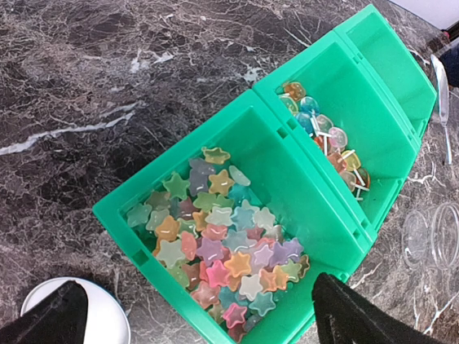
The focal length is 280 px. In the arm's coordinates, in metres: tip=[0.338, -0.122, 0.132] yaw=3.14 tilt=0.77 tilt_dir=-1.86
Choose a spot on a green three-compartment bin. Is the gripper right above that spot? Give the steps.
Green three-compartment bin: at (379, 99)
Where the gripper would land: (177, 280)
Gap right in the image ≈ 0.180 m
Gap up in the image ≈ 0.127 m
Image right, in the arm's axes = (cos(yaw), sin(yaw)) = (cos(3.14), sin(3.14)) = (-1.000, 0.002)
Image up, in the arm's axes = (-sin(yaw), cos(yaw)) = (-0.002, -1.000)
Move = gap right × image right + gap up × image up = 0.180 × (-1.000, 0.002) + 0.127 × (-0.002, -1.000) = (-0.180, -0.127) m
New position = tip + move = (0.338, -0.122) + (-0.180, -0.127) = (0.158, -0.249) m
Length of the move = √((-0.180)² + (-0.127)²) = 0.220 m
Lined up (within 0.02 m)? 0.220 ≥ 0.02, so no
